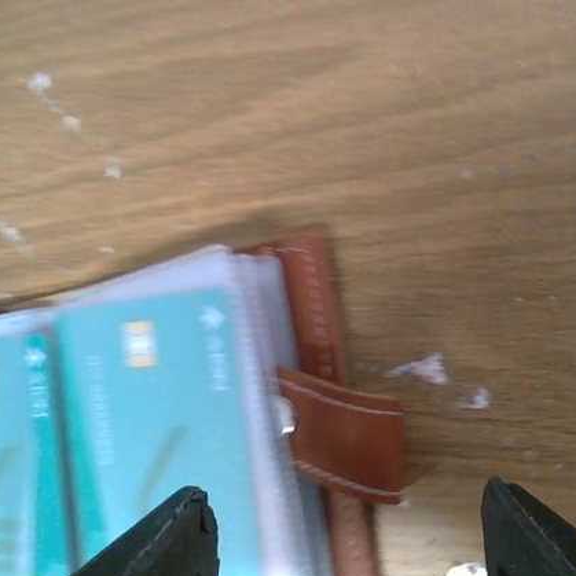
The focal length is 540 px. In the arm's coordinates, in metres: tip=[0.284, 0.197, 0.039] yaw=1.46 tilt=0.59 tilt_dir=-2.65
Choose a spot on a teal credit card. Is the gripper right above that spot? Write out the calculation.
Teal credit card: pixel (154, 384)
Going straight down, the gripper lands at: (379, 492)
Gap right in the picture ≈ -0.052 m
Gap up in the picture ≈ 0.022 m
Picture right, in the arm's axes = (cos(yaw), sin(yaw)) = (cos(1.46), sin(1.46)) = (0.111, 0.994)
Picture up, in the arm's axes = (-sin(yaw), cos(yaw)) = (-0.994, 0.111)
Move = gap right × picture right + gap up × picture up = -0.052 × (0.111, 0.994) + 0.022 × (-0.994, 0.111) = (-0.028, -0.049) m
Target = tip + move = (0.284, 0.197) + (-0.028, -0.049) = (0.256, 0.148) m
Distance to move = √((-0.028)² + (-0.049)²) = 0.056 m
Lined up (within 0.02 m)? 0.056 ≥ 0.02, so no
